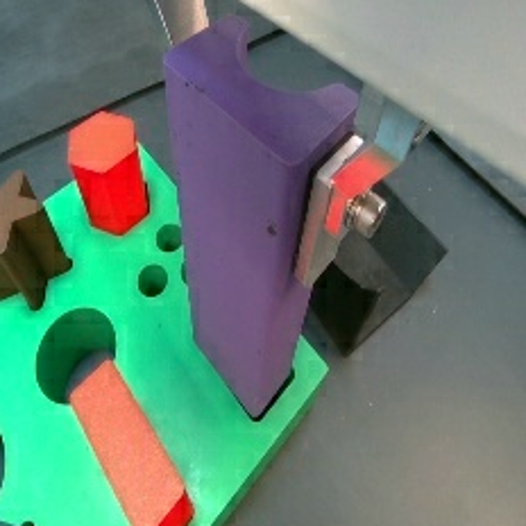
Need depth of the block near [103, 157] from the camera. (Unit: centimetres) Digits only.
24.1
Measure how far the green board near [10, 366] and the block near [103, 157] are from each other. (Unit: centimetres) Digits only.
12.0
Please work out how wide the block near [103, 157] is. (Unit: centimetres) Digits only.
4.5
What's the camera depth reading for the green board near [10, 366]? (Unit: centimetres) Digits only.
23.0
